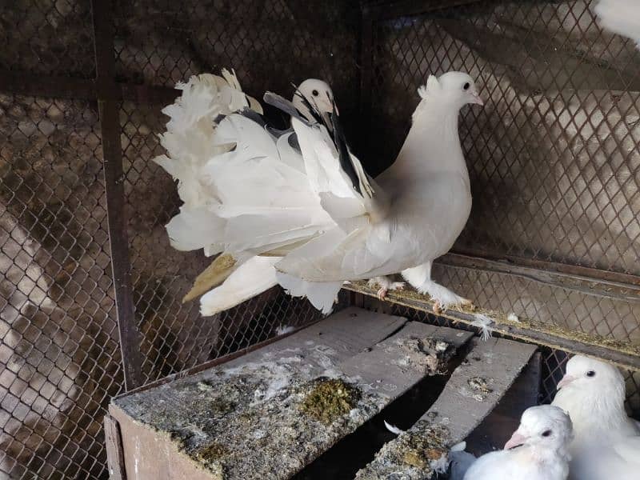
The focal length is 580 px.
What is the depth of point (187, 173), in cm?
54.9
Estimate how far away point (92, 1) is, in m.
0.56
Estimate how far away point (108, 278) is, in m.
0.63
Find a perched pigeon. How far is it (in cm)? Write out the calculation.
Position in the image: (319, 199)
Edge pixels: (173, 218), (468, 182)
Span in pixels = √((468 − 173)² + (218 − 182)²) = 297 px
True span ≈ 24.8 cm
Depth = focal length × true span ÷ span in pixels = 580 × 24.8 ÷ 297 = 48.4 cm
